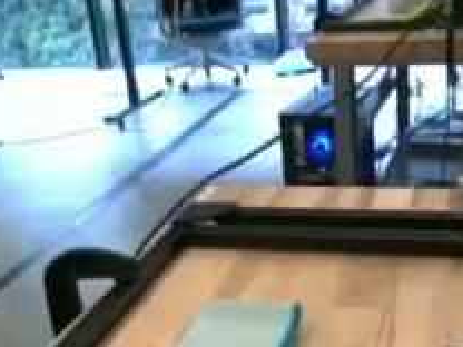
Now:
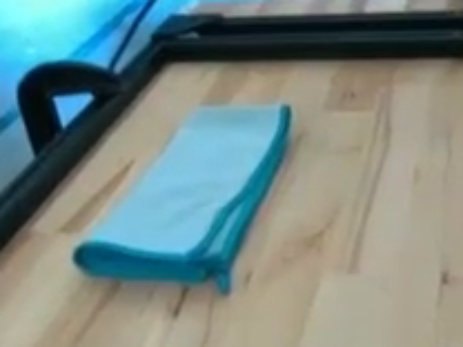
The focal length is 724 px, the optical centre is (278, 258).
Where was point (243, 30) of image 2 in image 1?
[258, 220]
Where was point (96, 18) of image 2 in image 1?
[114, 173]
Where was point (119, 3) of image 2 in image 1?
[137, 159]
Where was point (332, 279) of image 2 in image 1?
out of view
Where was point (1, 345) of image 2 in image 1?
out of view
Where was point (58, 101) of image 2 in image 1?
[82, 284]
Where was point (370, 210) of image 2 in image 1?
out of view
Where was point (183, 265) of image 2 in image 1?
out of view
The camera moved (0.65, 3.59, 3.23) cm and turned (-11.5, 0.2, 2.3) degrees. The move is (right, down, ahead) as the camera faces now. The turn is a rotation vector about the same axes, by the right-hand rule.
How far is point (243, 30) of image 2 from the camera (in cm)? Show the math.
In image 1: (258, 220)
Lens distortion: small
With the camera's turn undone = (258, 220) rotated by (11.5, -0.2, -2.3) degrees = (250, 72)
Shift in y = 72 - 30 = 42 px
Pixels from centre = 72 - 258 = -186 px
Depth = (focal length × move down - pixels from centre × move ahead) / shift = (724 × 3.59 - (-186) × 3.23) / 42 = (2599.16 - (-600.78)) / 42 = 3199.94 / 42 = 76.2 cm
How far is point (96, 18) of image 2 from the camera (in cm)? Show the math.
In image 1: (114, 173)
Lens distortion: small
With the camera's turn undone = (114, 173) rotated by (11.5, -0.2, -2.3) degrees = (98, 27)
Shift in y = 27 - 18 = 9 px, too small to triangulate
Estimated depth ≈ 343.9 cm
